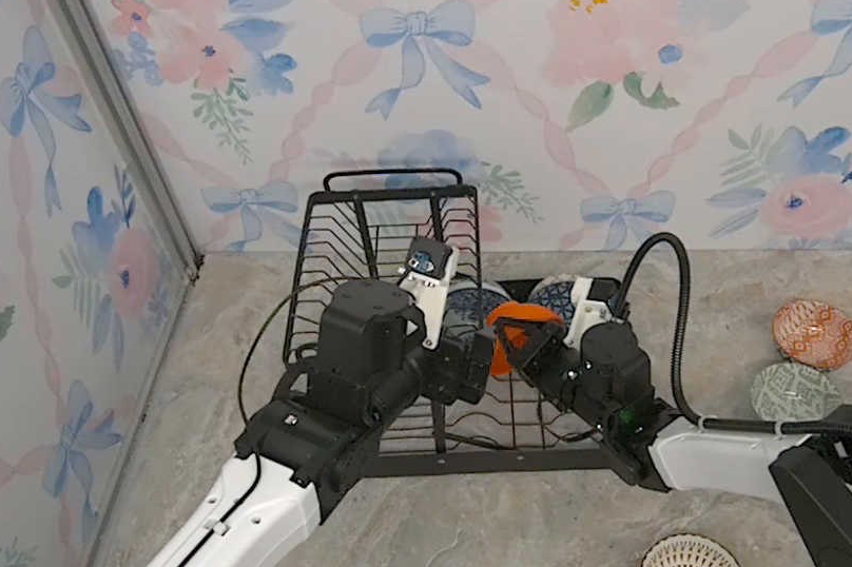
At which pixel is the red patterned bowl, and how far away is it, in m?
(815, 333), 1.114 m
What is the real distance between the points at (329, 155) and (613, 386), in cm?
58.8
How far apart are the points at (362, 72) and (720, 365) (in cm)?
62.4
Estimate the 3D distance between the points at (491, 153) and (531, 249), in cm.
17.7
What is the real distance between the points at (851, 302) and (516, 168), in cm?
53.5
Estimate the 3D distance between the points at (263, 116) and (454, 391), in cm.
58.2
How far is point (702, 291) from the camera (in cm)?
118.8
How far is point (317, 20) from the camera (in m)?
0.96
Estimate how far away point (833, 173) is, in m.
1.15
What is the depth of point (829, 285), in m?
1.20
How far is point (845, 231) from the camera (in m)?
1.23
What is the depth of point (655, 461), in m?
0.75
